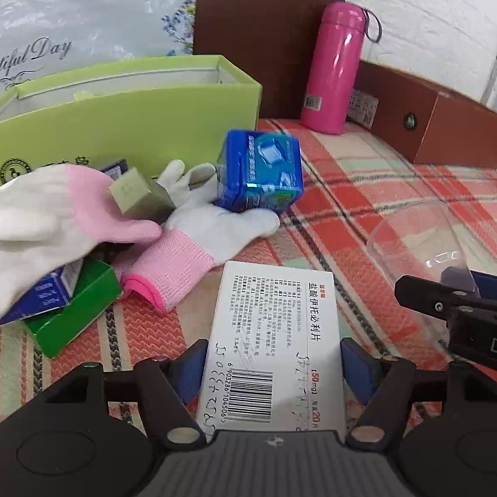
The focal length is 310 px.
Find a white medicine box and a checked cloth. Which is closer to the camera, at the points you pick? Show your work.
White medicine box: pixel (273, 345), depth ≈ 13.9 cm
Checked cloth: pixel (384, 185), depth ≈ 33.6 cm
Comparison: 13.9 < 33.6
Answer: white medicine box
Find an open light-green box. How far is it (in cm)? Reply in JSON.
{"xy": [111, 118], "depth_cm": 21.0}
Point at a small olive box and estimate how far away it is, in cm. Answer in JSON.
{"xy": [140, 196], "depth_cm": 17.6}
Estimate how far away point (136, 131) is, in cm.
23.0
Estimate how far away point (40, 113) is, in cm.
17.5
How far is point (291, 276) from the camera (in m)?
0.170
